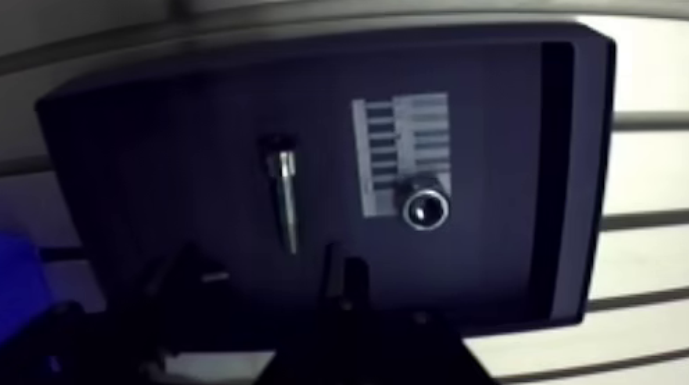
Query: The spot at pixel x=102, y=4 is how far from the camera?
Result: approx. 7.3in
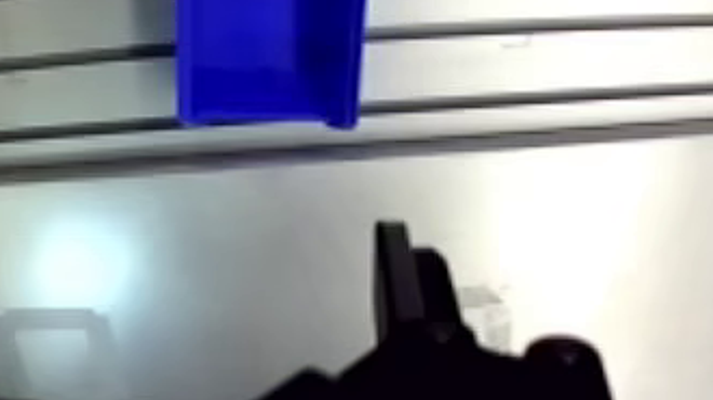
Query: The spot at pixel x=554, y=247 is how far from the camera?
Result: approx. 23.1in
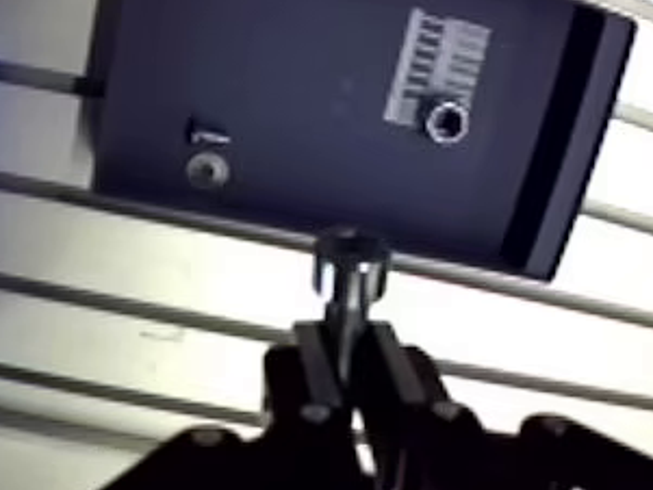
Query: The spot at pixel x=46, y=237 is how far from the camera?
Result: approx. 14.2in
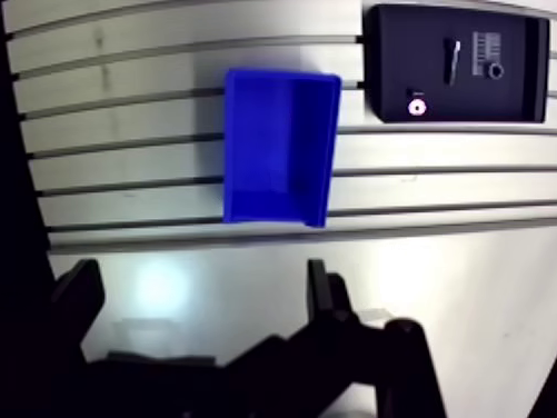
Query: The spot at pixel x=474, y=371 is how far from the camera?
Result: approx. 24.1in
